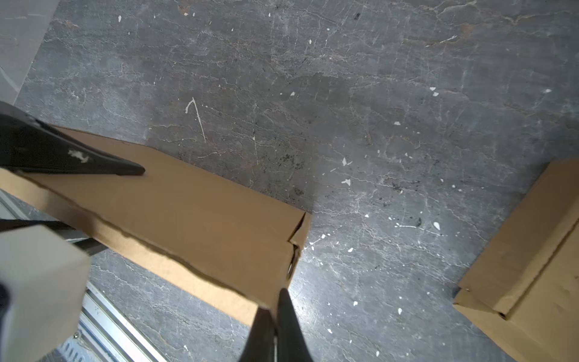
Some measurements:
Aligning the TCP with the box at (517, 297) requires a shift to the right.
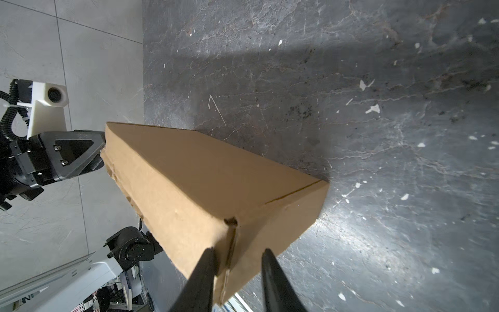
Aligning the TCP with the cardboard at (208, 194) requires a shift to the left.
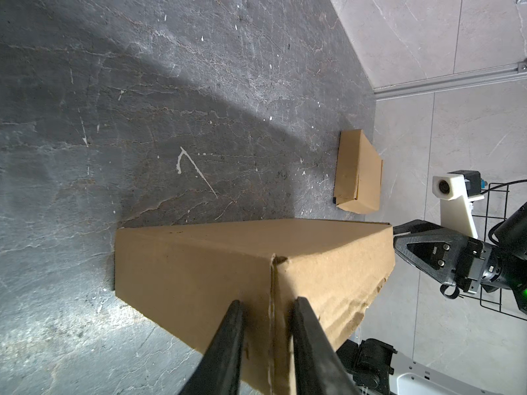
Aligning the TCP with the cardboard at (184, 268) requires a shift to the left.
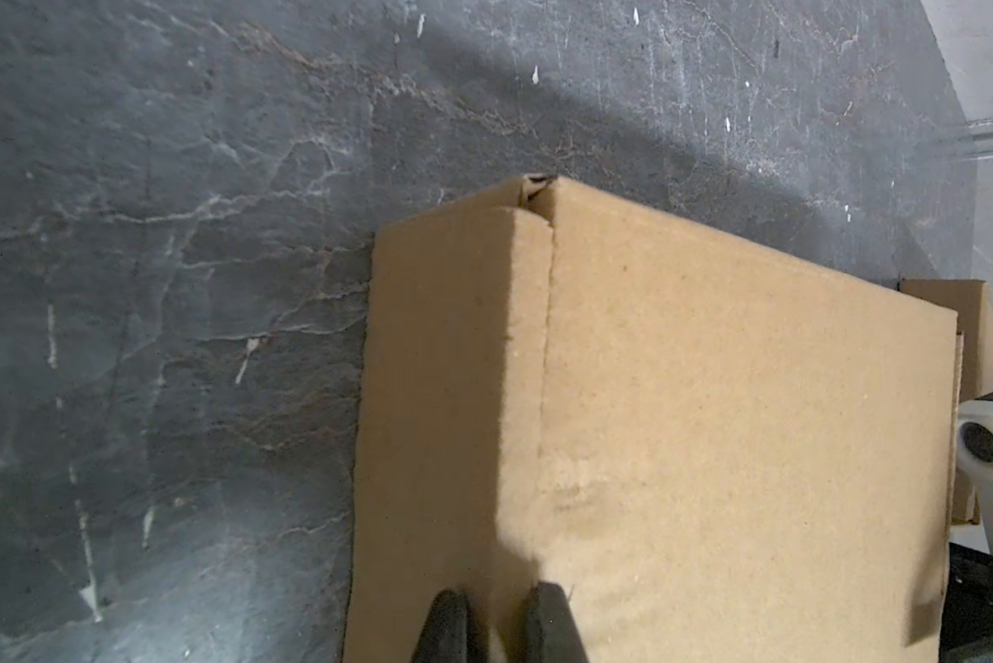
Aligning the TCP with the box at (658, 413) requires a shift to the right.
